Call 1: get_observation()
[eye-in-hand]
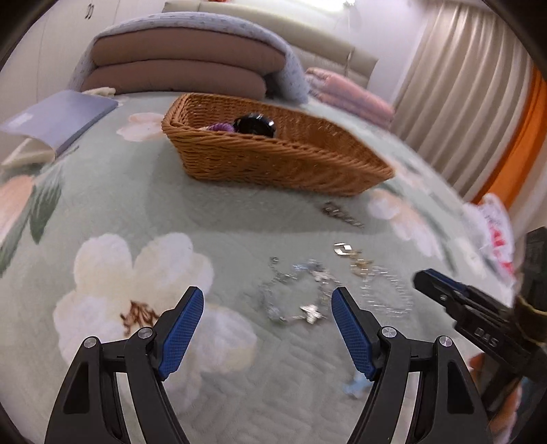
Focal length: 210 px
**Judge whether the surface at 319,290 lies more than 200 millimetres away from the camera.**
no

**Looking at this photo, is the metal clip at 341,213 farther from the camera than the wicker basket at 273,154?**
yes

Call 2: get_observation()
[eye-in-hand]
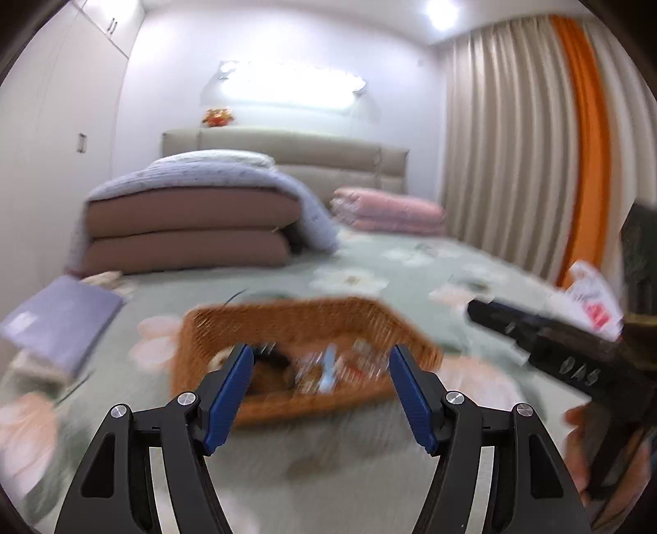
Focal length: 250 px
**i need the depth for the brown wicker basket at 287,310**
359 millimetres

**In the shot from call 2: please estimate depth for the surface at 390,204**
1320 millimetres

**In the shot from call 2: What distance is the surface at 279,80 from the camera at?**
1491 millimetres

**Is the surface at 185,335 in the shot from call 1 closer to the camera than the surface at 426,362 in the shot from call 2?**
yes

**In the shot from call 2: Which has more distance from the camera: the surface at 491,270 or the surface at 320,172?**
the surface at 320,172

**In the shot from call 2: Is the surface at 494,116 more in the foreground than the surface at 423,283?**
no

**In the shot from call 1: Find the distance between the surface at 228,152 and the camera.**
173 millimetres

